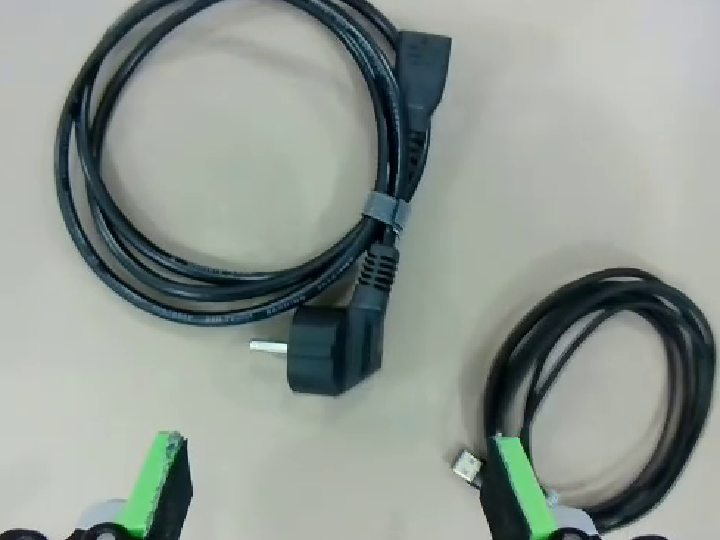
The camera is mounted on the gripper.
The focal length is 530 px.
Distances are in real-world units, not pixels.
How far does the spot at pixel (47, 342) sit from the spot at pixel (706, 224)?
Roughly 13.9 inches.
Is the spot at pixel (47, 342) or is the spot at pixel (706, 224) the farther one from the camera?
The spot at pixel (706, 224).
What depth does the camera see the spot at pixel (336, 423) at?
Roughly 9.4 inches.
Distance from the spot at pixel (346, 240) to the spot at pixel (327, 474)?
Roughly 4.4 inches.
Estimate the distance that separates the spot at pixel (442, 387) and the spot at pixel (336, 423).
Roughly 2.1 inches.
